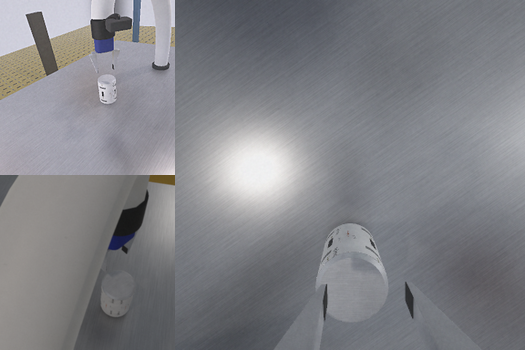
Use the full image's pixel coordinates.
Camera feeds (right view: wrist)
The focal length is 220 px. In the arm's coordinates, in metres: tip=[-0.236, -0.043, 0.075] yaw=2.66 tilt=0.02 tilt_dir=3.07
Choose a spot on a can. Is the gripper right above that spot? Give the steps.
Can: at (352, 274)
Going straight down, the gripper lands at: (361, 261)
Error right in the image ~ -0.010 m
Error up in the image ~ -0.013 m
Image right, in the arm's axes = (cos(yaw), sin(yaw)) = (cos(2.66), sin(2.66)) = (-0.886, 0.463)
Image up, in the arm's axes = (-sin(yaw), cos(yaw)) = (-0.463, -0.886)
Move = error right * image right + error up * image up = -0.010 * (-0.886, 0.463) + (-0.013) * (-0.463, -0.886) = (0.015, 0.007) m
New position = tip + move = (-0.236, -0.043) + (0.015, 0.007) = (-0.221, -0.036) m
Length of the move = sqrt(0.015**2 + 0.007**2) = 0.017 m
Lined up (within 0.02 m)? 0.017 < 0.02, so yes
